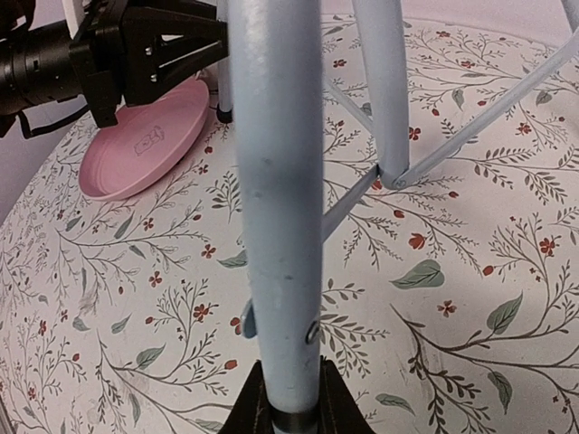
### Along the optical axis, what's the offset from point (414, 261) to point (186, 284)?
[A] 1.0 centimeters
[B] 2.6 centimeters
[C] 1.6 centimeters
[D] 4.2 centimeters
D

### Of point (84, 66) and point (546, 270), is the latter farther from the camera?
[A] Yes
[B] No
A

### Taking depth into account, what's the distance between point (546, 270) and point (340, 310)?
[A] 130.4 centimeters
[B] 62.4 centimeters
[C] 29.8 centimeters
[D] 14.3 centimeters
D

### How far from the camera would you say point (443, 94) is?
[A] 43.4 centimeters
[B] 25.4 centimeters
B

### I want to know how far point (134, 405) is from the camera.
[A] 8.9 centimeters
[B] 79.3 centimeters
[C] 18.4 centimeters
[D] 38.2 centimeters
C

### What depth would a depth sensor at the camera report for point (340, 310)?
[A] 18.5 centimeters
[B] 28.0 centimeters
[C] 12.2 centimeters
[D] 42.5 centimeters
A

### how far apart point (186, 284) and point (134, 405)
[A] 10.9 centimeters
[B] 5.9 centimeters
A

